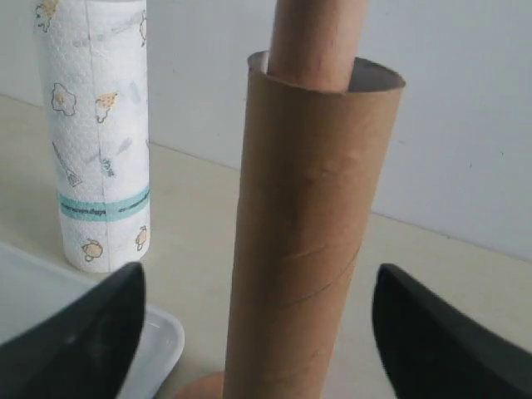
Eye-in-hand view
Check whether the tube lies right of the TCP. (Y/N)
Y
Advance the TCP 30 mm along its approach direction: would it remain short of the tube? (Y/N)
N
